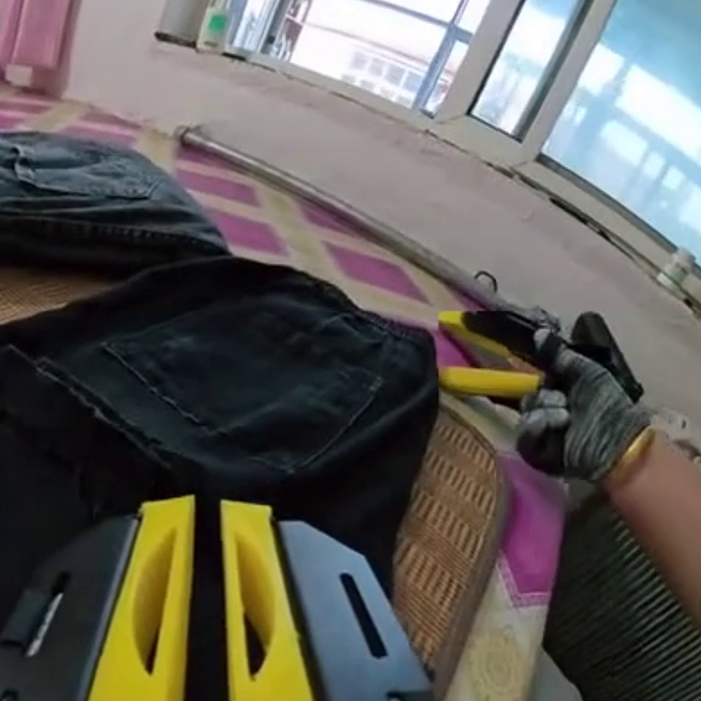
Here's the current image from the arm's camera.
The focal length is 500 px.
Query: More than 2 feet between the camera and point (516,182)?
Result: Yes
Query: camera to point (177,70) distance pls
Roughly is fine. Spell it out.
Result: Five feet
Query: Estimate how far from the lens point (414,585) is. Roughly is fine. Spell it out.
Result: One foot
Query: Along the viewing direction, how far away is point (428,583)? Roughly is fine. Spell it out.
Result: One foot
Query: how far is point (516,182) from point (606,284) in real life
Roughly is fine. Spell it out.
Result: One foot
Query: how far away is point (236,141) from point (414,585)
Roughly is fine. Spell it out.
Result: Five feet
